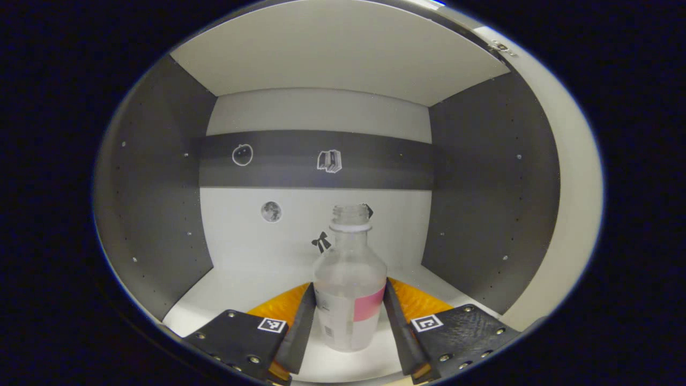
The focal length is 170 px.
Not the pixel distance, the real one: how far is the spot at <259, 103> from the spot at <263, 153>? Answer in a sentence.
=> The direct distance between the spot at <259, 103> and the spot at <263, 153> works out to 12.4 cm.
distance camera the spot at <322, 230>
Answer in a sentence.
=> The spot at <322, 230> appears at a camera distance of 32.6 cm.
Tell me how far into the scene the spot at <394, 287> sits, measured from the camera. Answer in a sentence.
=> Relative to the camera, the spot at <394, 287> sits at a depth of 12.7 cm.
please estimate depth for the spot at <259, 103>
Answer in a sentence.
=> In this image, the depth of the spot at <259, 103> is roughly 26.8 cm.
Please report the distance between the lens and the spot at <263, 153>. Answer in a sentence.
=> In this image, the depth of the spot at <263, 153> is roughly 28.5 cm.
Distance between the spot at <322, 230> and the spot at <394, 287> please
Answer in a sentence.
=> Between the spot at <322, 230> and the spot at <394, 287>, the distance is 21.7 cm.
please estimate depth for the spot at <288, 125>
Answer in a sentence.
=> The spot at <288, 125> has a depth from the camera of 28.8 cm.
